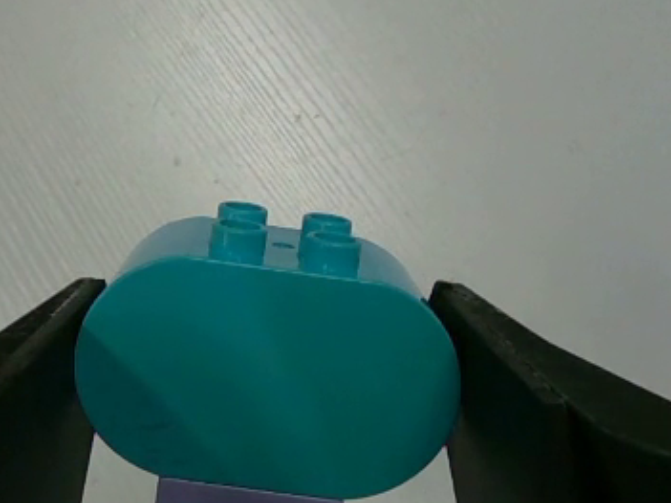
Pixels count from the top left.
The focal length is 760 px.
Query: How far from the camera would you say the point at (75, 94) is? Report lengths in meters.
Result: Maybe 0.290 meters.
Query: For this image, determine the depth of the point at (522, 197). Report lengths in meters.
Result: Close to 0.314 meters.
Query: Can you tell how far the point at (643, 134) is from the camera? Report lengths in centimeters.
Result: 32.9 centimeters, roughly.
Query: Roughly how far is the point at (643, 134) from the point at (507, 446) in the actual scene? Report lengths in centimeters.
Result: Somewhere around 26.1 centimeters.
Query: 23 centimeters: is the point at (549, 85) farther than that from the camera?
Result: Yes
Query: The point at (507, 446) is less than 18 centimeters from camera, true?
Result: Yes
